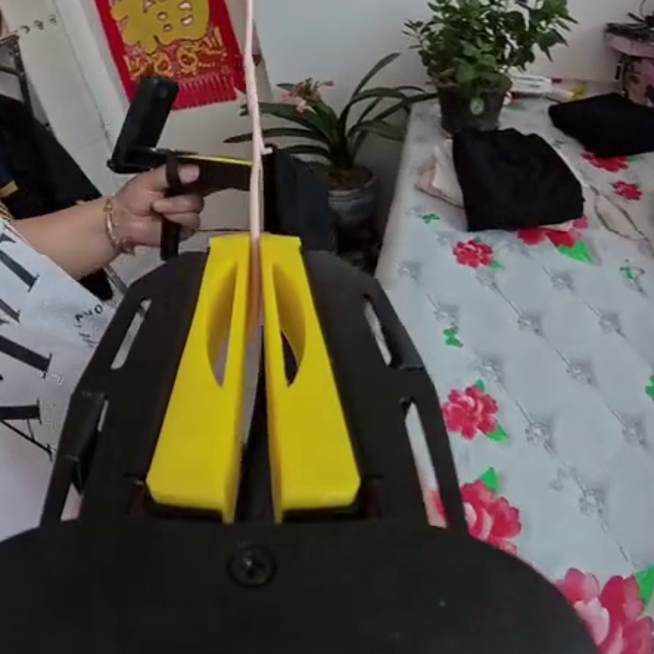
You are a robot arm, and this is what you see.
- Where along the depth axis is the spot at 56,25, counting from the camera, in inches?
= 61.0
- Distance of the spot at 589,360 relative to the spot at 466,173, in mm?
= 441
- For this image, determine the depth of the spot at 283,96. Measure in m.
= 1.544
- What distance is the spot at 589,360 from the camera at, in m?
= 0.574
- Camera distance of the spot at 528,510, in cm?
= 45.2
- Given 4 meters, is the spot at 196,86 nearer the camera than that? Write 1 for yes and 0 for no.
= 1
